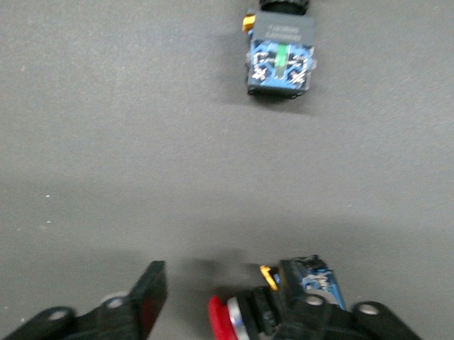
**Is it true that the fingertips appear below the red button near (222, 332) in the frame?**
No.

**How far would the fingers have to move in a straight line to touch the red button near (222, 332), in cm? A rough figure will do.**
Straight-line range from the fingertips to the red button near (222, 332): 3 cm.

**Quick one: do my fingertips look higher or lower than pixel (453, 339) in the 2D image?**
The fingertips are higher in the 2D image.

